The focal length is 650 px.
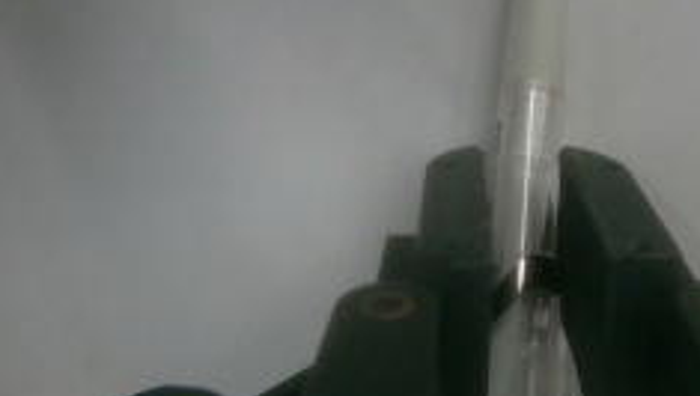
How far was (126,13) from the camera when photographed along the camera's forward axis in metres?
0.137

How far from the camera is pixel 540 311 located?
0.083 metres

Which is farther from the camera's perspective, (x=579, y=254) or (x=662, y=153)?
(x=662, y=153)

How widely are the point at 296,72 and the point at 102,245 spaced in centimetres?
4.6

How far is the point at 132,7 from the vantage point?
0.451 feet

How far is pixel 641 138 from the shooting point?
113mm

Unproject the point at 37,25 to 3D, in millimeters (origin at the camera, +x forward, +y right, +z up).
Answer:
(139, -61, 35)

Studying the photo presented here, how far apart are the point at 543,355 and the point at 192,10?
0.318 ft

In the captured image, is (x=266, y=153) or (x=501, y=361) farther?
(x=266, y=153)

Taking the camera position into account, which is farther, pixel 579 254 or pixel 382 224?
pixel 382 224

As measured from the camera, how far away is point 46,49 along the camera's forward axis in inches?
5.39

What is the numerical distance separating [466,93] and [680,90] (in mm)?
42

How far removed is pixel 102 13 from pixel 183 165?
0.128 feet

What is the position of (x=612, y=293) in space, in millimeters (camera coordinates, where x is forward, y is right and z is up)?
(66, 28, -10)

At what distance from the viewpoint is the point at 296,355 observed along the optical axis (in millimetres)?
111

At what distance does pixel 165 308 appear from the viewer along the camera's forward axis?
117 mm

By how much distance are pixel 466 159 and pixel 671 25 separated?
6.2 cm

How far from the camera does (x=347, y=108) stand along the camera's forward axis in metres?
0.124

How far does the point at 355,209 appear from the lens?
117 millimetres

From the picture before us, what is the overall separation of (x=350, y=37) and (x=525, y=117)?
4.9 centimetres

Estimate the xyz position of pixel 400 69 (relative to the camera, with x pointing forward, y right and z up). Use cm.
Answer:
(12.5, 1.0, 2.5)
